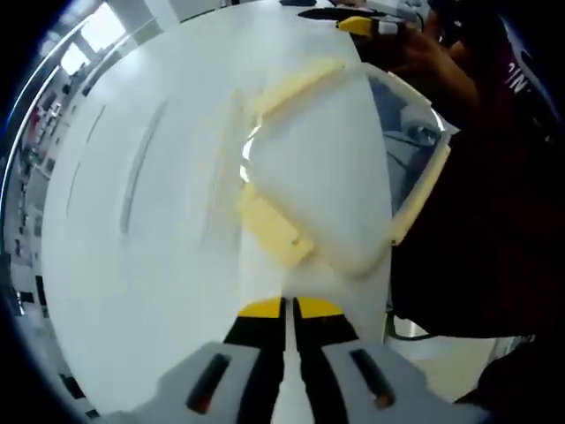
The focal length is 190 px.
1. How much larger is the depth of the surface at column 346, row 93 than that of the surface at column 280, row 266?
3.0 cm.
2. Can you tell me which is farther away, the surface at column 243, row 278 or the surface at column 331, row 124?
The surface at column 331, row 124.
3. The surface at column 296, row 234 or the surface at column 170, row 248, farther from camera?
The surface at column 170, row 248.
4. How far from the camera would you say the surface at column 133, row 228 is?
14.6 cm.
5. What's the as-the-crow-flies distance from the surface at column 243, row 278 to the surface at column 133, row 228?
13.4 cm.
6. I'd like to know the distance between the surface at column 331, row 124 and the surface at column 280, row 266.
12.4 cm.
7. Give me the direct distance from the surface at column 170, row 248 to the surface at column 346, row 93.
22.3 cm.
